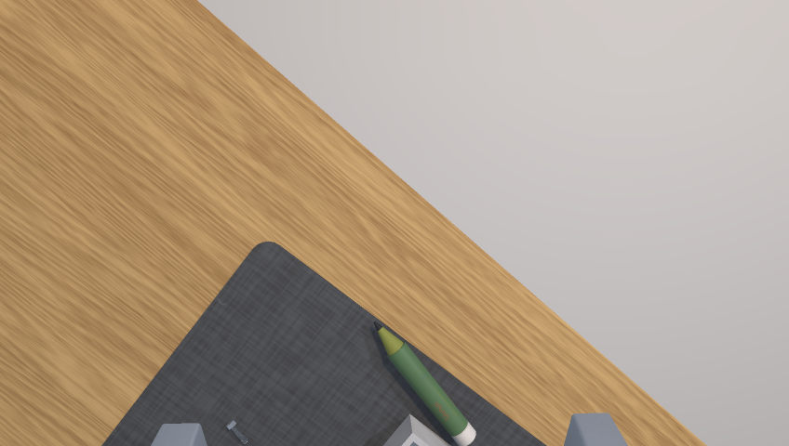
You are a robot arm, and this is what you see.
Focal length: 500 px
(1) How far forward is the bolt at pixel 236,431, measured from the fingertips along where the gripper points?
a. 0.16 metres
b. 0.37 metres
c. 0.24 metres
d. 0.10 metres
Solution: a.
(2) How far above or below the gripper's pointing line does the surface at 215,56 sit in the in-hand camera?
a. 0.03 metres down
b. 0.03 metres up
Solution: b.
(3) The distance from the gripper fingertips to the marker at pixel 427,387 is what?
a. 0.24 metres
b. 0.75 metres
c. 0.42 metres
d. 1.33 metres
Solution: a.
